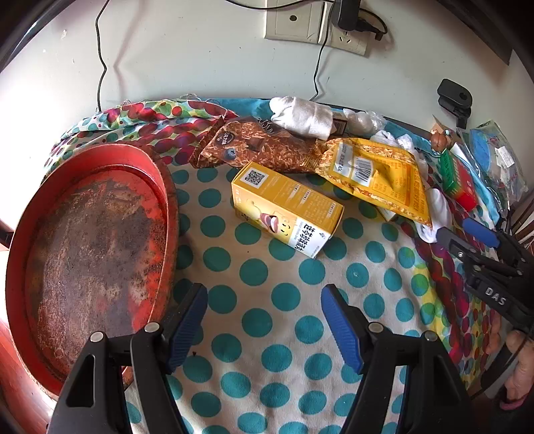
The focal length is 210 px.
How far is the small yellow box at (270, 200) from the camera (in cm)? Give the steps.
Physical size ≈ 8.3 cm
Edge pixels: (232, 180), (332, 234)
Size in pixels = √((332 - 232)² + (234 - 180)²) = 114 px
Depth = focal length · physical size / size in pixels = 210 · 8.3 / 114 = 15.3 cm
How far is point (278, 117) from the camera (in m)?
0.201
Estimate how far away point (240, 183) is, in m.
0.151
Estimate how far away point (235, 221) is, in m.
0.192
